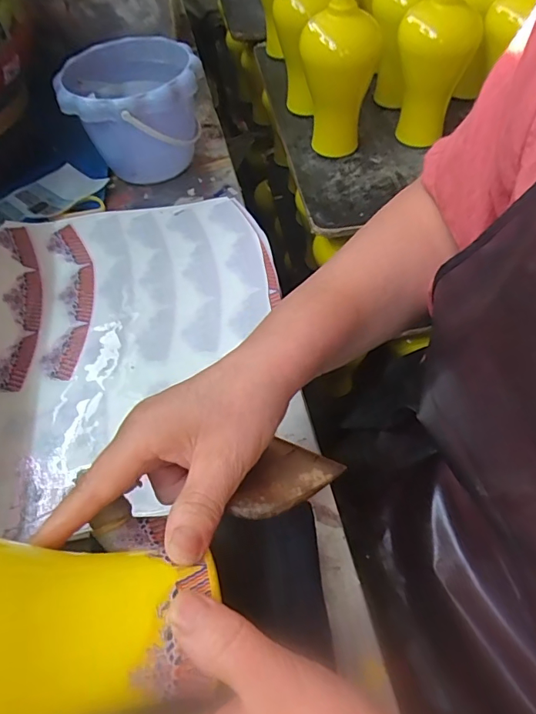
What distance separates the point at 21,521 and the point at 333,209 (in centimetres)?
51.7

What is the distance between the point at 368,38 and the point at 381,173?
0.168m

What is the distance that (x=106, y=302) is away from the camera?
45.9 centimetres

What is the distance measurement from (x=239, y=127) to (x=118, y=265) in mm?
978

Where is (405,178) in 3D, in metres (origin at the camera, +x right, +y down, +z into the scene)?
(0.199, -0.258, 0.692)

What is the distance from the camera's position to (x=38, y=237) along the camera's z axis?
0.511 m

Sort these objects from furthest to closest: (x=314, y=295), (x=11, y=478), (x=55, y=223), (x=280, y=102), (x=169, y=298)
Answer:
1. (x=280, y=102)
2. (x=55, y=223)
3. (x=169, y=298)
4. (x=11, y=478)
5. (x=314, y=295)

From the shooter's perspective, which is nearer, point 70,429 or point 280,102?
point 70,429

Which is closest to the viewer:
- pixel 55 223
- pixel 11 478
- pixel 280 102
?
pixel 11 478

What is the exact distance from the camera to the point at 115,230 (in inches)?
20.39

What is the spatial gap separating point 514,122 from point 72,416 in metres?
0.359

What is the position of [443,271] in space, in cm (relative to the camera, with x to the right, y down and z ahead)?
(9.9, -4.9, 27.0)

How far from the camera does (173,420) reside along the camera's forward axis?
23.7cm

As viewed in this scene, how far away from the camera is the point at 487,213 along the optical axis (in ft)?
0.940

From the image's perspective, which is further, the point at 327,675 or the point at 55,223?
the point at 55,223

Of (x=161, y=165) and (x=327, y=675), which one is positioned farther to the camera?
(x=161, y=165)

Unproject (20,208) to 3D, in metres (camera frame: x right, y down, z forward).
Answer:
(-0.284, -0.170, 0.546)

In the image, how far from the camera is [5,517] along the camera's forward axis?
1.133 ft

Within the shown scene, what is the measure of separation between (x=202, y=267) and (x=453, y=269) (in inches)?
11.06

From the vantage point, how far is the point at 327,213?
0.643 meters

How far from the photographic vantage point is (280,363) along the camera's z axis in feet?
0.850

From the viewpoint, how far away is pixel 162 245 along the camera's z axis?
1.666 ft

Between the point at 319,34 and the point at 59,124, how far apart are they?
36.5 centimetres
